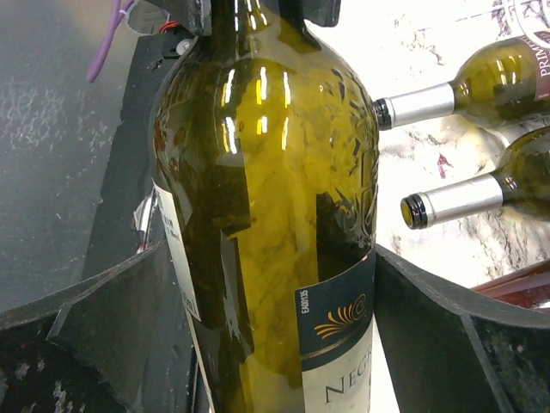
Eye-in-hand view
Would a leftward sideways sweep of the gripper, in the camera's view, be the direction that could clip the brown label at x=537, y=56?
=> No.
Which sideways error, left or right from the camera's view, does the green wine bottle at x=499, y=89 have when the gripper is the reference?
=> Right.
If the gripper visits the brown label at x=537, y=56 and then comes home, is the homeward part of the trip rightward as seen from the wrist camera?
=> No.
